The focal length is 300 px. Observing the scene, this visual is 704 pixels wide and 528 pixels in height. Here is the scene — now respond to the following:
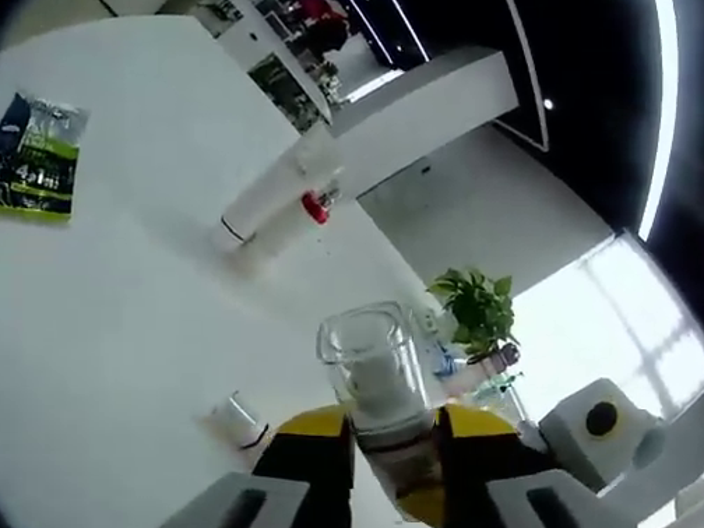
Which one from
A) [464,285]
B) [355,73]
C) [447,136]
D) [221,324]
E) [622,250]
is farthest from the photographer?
[355,73]

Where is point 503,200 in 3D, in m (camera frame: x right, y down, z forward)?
(1.608, -0.700, 2.819)

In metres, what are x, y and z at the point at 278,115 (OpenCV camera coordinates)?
(-0.263, -0.500, 0.892)

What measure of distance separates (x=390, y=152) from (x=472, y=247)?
1.257 metres

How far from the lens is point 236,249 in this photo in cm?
34.7

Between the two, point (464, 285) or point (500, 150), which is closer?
point (464, 285)

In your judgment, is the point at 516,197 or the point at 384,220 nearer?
the point at 516,197

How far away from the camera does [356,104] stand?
9.067 ft

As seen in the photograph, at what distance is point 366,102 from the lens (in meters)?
2.666

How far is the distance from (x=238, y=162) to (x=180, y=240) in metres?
0.254

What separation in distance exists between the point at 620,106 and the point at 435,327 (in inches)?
95.93

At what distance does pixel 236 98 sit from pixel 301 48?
297.6 cm

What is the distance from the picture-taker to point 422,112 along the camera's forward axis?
249.0cm

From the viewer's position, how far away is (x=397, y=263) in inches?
52.23

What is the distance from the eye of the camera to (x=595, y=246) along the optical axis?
6.751ft

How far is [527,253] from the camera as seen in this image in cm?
242.6

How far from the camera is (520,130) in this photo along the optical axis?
294.2 centimetres

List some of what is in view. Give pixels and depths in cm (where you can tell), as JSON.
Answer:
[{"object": "clear bottle", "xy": [379, 379]}, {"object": "green-and-black packet", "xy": [30, 155]}, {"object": "small white jar", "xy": [236, 416], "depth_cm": 21.0}, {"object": "red-collared pump bottle", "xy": [317, 203], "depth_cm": 32.5}, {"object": "white tube", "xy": [267, 197], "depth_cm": 30.5}, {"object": "potted plant", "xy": [477, 312], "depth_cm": 95.2}]
